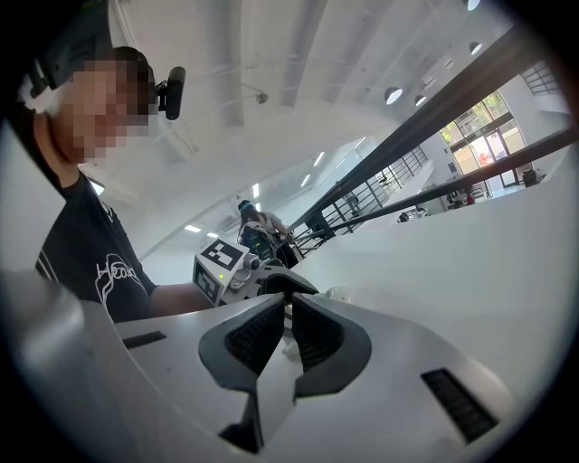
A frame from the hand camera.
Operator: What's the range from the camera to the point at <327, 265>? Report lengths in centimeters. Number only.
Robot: 49.6
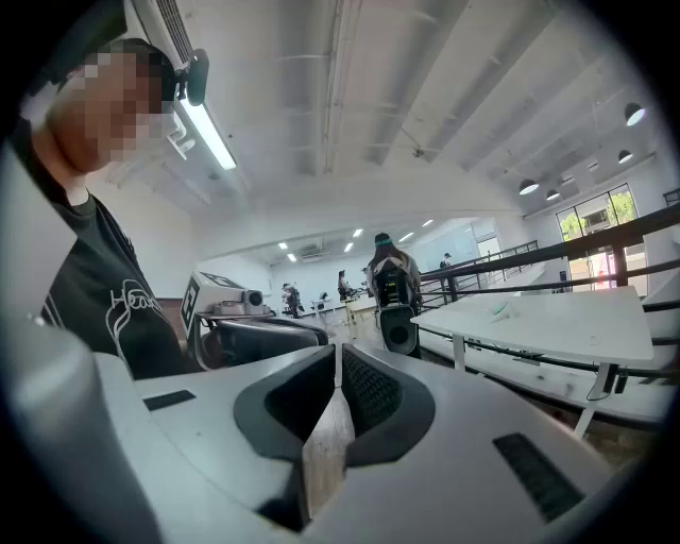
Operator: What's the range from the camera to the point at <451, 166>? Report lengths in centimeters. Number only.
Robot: 328.5
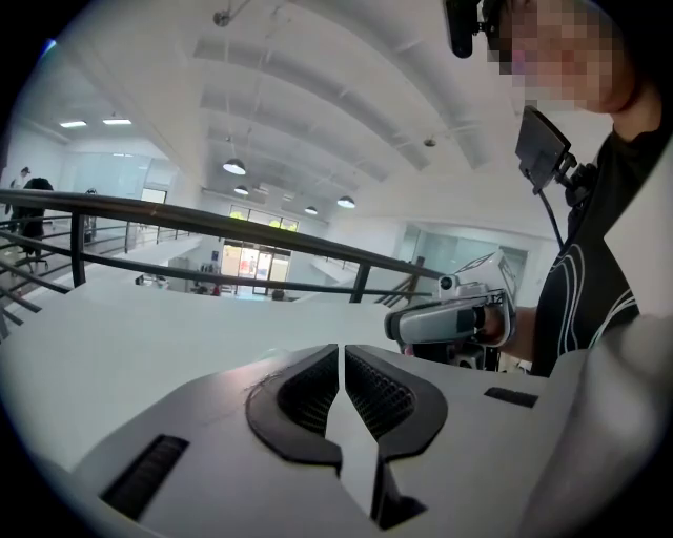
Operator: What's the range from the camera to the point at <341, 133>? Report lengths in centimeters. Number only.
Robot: 303.8
